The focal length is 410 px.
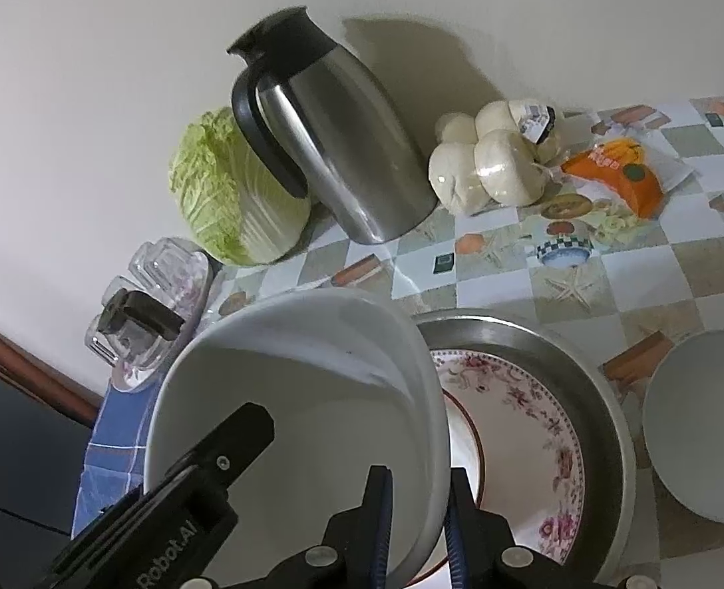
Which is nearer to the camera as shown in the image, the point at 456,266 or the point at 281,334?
the point at 281,334

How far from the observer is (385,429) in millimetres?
159

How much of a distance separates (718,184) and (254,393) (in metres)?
0.443

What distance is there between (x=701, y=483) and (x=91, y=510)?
75.4 cm

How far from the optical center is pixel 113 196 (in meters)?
0.628

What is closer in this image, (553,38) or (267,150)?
(267,150)

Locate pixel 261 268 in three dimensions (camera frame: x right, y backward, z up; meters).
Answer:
(-0.143, -0.571, 0.039)

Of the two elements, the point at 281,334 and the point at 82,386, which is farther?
the point at 82,386

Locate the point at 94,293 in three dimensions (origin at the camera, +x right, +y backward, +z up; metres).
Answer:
(-0.647, -0.843, 0.034)

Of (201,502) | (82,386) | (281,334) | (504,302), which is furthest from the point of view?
(82,386)

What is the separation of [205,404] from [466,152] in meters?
0.339

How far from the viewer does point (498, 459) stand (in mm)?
224

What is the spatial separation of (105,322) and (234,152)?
32.6cm

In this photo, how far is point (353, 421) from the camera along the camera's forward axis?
164mm

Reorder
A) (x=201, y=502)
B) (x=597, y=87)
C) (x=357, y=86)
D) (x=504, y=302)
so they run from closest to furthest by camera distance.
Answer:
(x=201, y=502), (x=504, y=302), (x=357, y=86), (x=597, y=87)

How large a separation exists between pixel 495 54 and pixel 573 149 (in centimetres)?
14.7

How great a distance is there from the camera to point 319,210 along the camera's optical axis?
1.946 feet

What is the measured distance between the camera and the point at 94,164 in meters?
0.576

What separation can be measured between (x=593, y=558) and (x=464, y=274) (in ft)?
0.883

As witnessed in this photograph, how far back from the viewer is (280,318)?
15.1 centimetres

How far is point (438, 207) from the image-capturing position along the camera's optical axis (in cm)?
46.2

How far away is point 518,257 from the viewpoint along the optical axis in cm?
35.3

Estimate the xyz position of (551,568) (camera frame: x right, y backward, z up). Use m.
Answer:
(0.036, -0.059, -0.051)
